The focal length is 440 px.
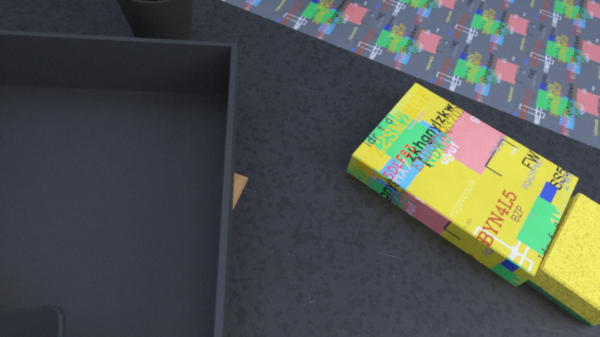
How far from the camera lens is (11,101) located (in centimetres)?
46.1

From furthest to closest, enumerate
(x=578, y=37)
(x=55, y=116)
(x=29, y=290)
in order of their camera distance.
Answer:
1. (x=578, y=37)
2. (x=55, y=116)
3. (x=29, y=290)

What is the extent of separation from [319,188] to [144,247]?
177 millimetres

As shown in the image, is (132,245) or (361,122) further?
(361,122)

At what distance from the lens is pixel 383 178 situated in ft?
1.423

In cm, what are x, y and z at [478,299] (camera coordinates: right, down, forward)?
(16.5, 12.2, 40.4)

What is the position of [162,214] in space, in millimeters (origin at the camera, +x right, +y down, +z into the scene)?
(-129, 44, 410)

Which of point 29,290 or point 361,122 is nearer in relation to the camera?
point 29,290

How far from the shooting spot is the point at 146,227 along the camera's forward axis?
15.82 inches

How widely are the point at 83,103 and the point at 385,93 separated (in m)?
0.345

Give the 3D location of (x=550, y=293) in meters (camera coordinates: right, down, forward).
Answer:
(0.232, 0.116, 0.405)

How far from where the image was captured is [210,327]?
36.1 centimetres

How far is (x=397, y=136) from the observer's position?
1.507ft

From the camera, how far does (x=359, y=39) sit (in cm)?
172.4

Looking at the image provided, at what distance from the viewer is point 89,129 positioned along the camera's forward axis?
0.453 meters

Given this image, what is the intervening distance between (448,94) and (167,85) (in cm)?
33.8

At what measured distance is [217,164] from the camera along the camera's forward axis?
1.467 ft

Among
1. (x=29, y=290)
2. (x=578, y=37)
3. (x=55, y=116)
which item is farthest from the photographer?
(x=578, y=37)

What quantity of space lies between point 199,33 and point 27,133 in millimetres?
232

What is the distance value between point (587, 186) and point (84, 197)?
532 mm

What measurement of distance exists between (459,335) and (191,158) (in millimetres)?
304

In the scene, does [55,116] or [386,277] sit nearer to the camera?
[386,277]

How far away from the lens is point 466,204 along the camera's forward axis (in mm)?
422
